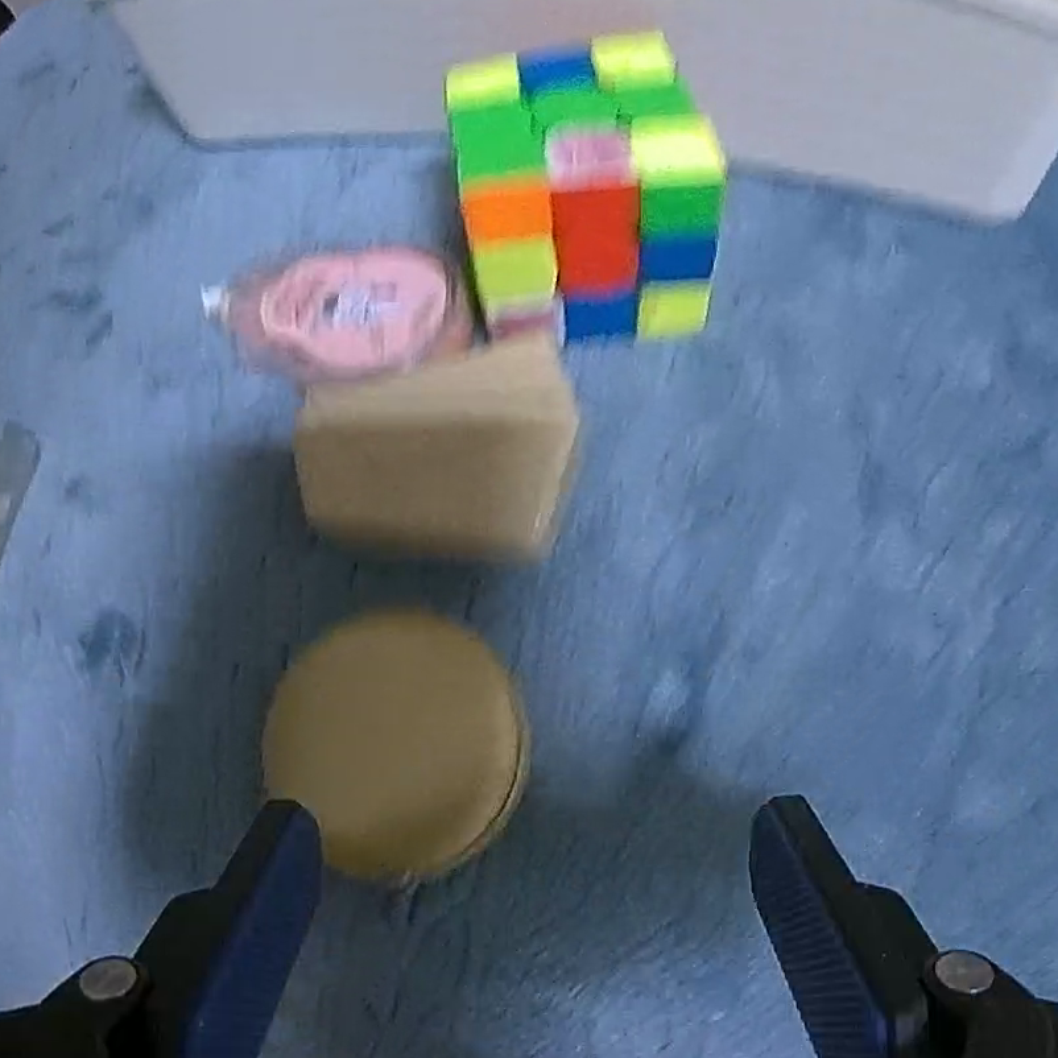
Operator: real length of the beige block seen at column 449, row 458? Give it in millimetres.
Robot: 57
Operator: Depth to the beige block seen at column 449, row 458, please. Give it in millimetres.
Robot: 158
